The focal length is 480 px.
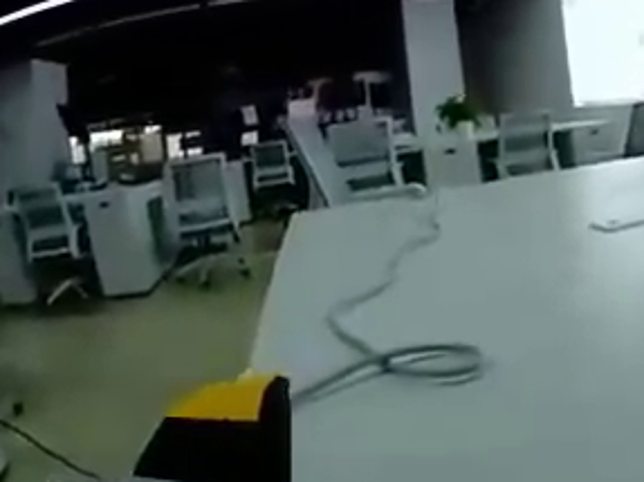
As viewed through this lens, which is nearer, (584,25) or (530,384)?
(530,384)

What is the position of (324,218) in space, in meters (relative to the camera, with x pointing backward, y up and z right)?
(-1.006, 0.047, 0.005)

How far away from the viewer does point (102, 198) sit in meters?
3.180

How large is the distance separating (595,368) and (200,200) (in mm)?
3385

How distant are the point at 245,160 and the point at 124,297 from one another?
8.339 ft

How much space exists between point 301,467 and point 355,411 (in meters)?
0.062

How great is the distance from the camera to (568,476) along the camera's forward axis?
186 mm

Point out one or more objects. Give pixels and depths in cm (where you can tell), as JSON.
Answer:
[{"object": "white table", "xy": [633, 346], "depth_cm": 27.2}, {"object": "grey cable", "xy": [398, 359]}]

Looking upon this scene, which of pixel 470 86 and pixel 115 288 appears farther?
pixel 470 86

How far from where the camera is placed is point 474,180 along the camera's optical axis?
3155 millimetres

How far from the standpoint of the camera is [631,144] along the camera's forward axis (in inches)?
98.62

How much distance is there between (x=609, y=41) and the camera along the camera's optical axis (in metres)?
3.297

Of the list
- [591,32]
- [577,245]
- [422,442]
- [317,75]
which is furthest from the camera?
[317,75]

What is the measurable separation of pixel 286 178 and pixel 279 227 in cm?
63.7

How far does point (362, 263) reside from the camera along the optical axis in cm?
63.0

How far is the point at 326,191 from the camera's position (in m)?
1.367

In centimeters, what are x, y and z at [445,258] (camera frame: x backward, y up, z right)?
(-58.0, -2.3, 15.4)

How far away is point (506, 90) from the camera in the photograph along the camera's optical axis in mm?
5132
